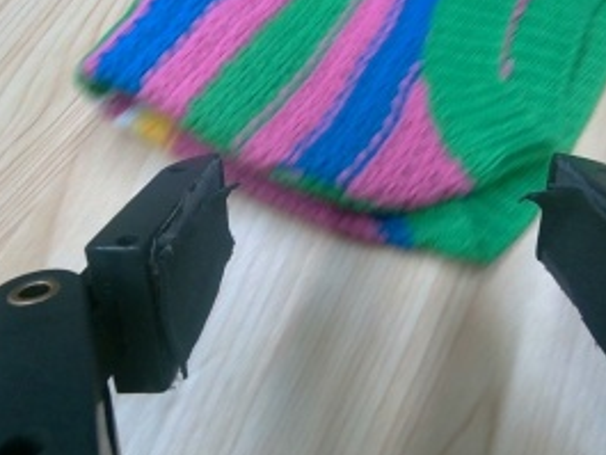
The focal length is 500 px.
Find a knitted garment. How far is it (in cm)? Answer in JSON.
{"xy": [376, 53], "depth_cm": 14.4}
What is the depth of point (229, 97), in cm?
13.6
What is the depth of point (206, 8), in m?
0.148
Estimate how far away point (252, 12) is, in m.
0.148
